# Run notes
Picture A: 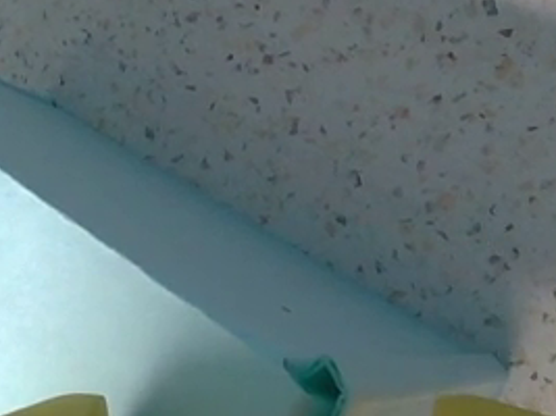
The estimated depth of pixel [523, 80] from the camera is 18.6cm.
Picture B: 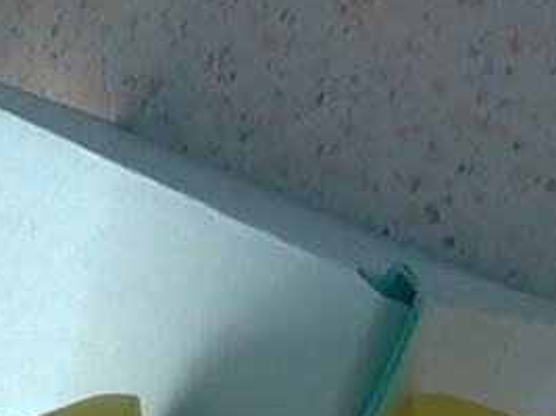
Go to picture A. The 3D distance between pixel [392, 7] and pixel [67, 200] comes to 11.5cm.
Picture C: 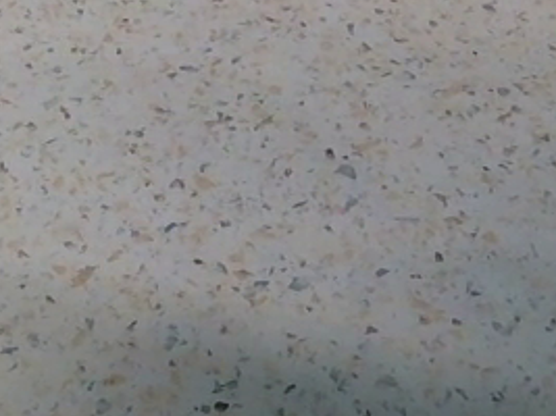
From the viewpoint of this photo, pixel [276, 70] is 23.0cm away.
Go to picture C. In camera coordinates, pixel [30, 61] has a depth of 22.5cm.
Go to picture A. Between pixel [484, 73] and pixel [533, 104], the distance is 1.4cm.
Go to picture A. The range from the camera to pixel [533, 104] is 18.4cm.
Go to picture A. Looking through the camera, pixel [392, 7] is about 20.3cm away.
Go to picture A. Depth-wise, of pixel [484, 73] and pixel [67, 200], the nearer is pixel [67, 200].
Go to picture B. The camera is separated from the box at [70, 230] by 11.3cm.
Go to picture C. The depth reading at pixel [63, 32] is 23.2cm.
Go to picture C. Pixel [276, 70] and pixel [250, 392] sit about 9.4cm from each other.
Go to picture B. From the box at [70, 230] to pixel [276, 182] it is 11.1cm.
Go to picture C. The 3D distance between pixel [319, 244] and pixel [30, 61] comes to 9.8cm.
